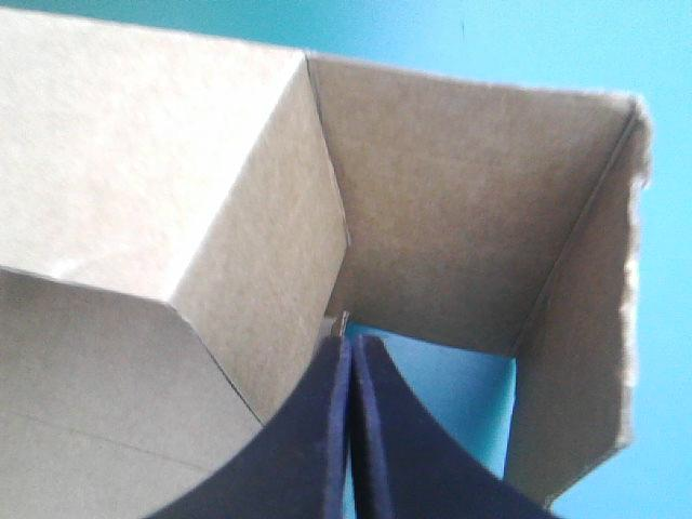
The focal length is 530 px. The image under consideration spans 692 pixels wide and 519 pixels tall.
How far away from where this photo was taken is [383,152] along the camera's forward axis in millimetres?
198

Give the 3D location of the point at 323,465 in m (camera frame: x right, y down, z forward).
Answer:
(-0.003, 0.031, 0.071)

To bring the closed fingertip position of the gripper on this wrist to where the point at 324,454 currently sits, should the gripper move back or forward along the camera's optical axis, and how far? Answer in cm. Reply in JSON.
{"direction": "back", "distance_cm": 4.8}

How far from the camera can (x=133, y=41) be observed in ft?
0.56

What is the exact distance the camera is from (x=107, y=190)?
141 mm

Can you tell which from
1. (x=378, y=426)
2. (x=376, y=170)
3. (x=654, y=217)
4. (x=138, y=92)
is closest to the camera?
(x=378, y=426)

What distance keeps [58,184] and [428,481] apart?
0.12m

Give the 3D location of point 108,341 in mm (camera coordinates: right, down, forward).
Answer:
(-155, 70, 352)

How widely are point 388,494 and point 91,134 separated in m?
0.13

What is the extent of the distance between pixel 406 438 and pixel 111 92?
5.27 inches

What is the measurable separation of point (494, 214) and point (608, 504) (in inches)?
7.38

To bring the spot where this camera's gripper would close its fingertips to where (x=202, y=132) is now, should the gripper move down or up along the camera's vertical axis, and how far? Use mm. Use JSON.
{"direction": "up", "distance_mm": 61}

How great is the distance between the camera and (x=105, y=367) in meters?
0.35

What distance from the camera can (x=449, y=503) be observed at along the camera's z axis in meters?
0.06

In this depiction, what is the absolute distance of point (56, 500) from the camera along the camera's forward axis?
331mm

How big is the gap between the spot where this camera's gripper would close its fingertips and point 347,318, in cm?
20.5

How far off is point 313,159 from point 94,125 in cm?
7.1

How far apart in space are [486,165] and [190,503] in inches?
6.02

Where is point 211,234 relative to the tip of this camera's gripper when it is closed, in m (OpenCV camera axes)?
(-0.035, -0.032, 0.013)

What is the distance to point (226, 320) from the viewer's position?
15.0 centimetres

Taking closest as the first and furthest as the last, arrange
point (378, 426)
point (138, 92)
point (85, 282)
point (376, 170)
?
point (378, 426) < point (85, 282) < point (138, 92) < point (376, 170)

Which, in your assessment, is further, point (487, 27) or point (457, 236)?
point (487, 27)

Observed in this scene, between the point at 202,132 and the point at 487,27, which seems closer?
the point at 202,132

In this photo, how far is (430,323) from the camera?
11.81 inches

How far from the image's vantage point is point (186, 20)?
0.39 m

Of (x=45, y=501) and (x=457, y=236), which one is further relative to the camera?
(x=45, y=501)

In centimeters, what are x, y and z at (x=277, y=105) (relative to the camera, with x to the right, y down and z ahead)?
(-2.0, -3.8, 15.7)
